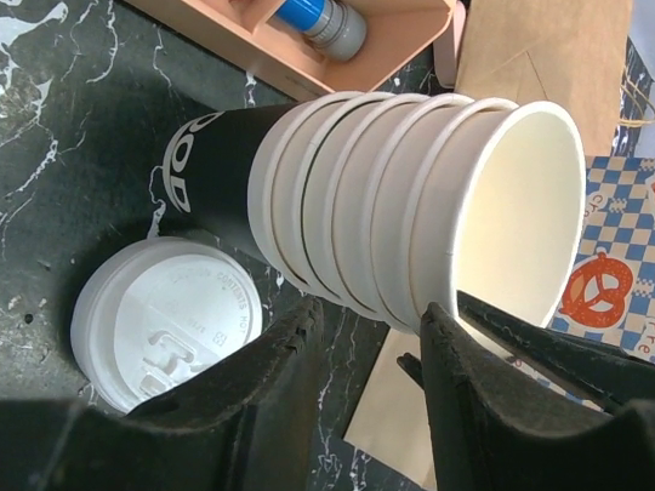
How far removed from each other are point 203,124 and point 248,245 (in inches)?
2.72

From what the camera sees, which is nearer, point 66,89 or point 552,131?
point 552,131

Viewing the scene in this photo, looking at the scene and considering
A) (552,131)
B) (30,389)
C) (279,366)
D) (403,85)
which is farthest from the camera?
(403,85)

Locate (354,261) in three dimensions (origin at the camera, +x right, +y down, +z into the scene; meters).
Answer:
(0.009, 0.005, 0.170)

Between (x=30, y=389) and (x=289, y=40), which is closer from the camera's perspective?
(x=30, y=389)

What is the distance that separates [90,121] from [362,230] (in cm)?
16.0

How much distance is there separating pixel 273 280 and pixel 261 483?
0.277 m

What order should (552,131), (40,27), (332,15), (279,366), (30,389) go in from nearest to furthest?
(279,366) < (552,131) < (40,27) < (30,389) < (332,15)

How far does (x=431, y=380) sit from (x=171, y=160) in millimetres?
203

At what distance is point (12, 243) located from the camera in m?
0.244

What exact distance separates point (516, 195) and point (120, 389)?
0.195m

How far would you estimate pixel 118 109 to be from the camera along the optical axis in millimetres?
262

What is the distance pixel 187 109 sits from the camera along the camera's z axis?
286 millimetres

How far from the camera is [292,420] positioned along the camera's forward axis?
0.323ft

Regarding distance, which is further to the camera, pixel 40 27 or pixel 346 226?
pixel 40 27

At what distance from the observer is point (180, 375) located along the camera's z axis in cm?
26.5

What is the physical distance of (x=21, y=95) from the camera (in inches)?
9.22

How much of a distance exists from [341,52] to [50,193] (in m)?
0.175

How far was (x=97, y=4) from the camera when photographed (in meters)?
0.246

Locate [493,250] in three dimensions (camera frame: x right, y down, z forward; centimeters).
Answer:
(6.6, 0.2, 20.3)

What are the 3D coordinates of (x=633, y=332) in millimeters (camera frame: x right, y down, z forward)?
(193, 55, 312)

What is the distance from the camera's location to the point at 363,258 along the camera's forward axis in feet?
0.547

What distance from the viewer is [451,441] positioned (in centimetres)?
8.3
